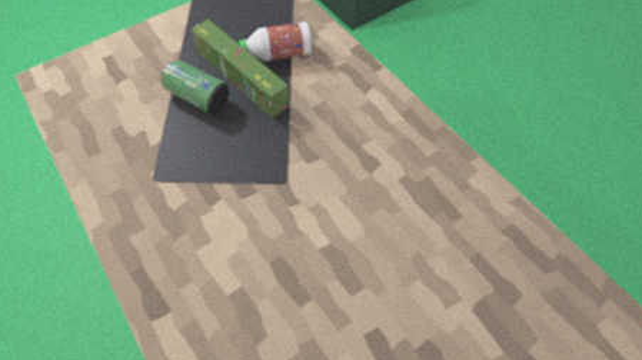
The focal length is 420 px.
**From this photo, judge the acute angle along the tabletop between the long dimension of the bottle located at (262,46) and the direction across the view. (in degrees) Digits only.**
14

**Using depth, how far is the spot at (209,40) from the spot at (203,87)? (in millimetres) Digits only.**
124

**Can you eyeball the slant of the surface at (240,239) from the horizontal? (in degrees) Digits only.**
0

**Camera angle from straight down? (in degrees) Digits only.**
29

